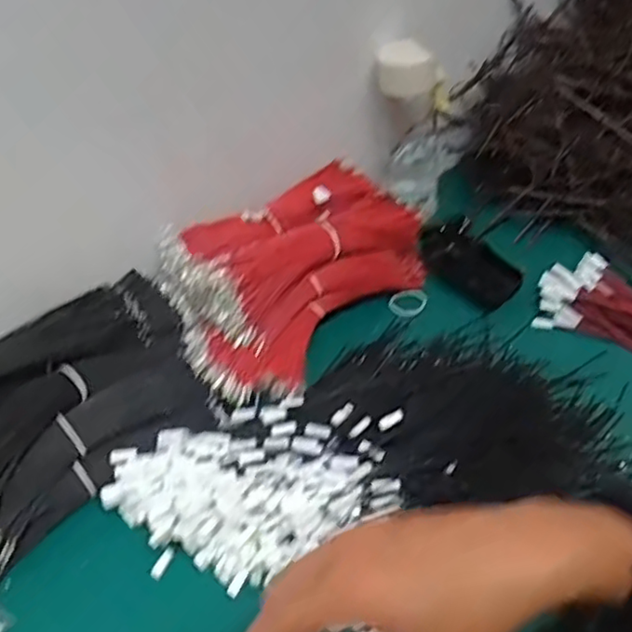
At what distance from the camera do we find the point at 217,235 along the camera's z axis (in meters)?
0.600

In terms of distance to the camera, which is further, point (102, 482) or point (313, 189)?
point (313, 189)

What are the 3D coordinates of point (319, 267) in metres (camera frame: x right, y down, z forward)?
(0.004, -0.045, 0.614)

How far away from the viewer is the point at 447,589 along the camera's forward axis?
0.918 feet

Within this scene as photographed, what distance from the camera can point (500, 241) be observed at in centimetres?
72.7

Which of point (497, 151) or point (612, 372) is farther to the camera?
point (497, 151)

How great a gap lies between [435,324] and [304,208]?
17.1 cm

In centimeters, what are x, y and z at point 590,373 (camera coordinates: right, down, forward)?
(24.1, 5.1, 56.4)

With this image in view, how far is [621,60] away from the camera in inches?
26.38

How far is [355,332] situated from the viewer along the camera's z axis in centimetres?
65.6

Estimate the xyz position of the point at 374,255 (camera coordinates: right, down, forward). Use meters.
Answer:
(0.057, -0.059, 0.634)

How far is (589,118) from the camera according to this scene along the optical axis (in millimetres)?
651

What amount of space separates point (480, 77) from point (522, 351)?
12.75 inches

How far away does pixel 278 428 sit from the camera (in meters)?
0.531

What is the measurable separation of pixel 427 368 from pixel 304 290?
0.134 meters

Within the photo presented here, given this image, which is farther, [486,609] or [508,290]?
[508,290]

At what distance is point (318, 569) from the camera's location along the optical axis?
0.299 metres

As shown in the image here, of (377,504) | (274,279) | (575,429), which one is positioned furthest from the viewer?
(274,279)

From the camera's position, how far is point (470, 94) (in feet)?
2.388

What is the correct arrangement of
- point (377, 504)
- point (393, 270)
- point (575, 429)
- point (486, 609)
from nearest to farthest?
point (486, 609) → point (377, 504) → point (575, 429) → point (393, 270)

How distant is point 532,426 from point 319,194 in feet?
0.935

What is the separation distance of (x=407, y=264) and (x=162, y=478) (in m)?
0.320

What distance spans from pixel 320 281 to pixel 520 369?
20.0 cm
